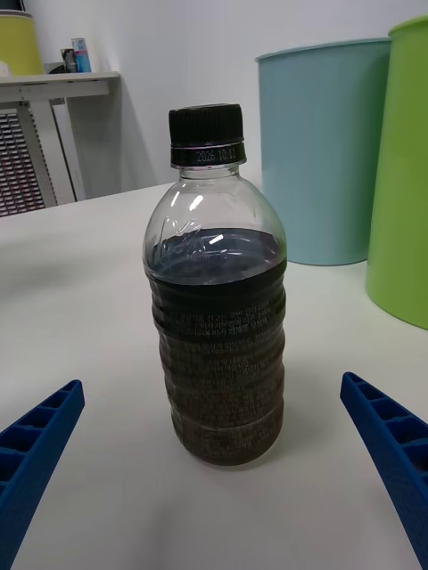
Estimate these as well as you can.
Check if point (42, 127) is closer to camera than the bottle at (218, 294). no
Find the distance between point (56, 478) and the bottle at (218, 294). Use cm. around 15.2cm
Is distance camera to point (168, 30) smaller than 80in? yes
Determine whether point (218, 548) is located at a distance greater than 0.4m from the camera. no
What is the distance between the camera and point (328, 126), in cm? around 33.7cm
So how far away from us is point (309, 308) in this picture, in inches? around 13.2in
